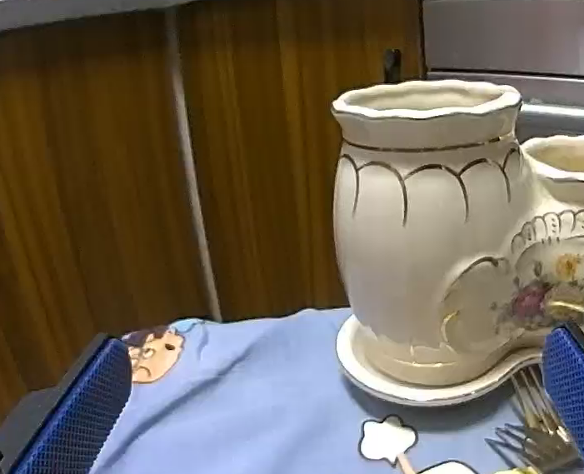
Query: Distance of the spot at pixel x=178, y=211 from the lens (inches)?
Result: 35.7 inches
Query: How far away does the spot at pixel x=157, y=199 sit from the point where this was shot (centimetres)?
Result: 86.7 centimetres
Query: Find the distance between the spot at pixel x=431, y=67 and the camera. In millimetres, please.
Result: 511 millimetres
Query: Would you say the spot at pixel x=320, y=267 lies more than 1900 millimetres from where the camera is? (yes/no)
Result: no
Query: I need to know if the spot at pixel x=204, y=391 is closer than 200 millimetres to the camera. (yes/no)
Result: no
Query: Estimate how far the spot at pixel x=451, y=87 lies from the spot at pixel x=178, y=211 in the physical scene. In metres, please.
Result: 0.725 metres
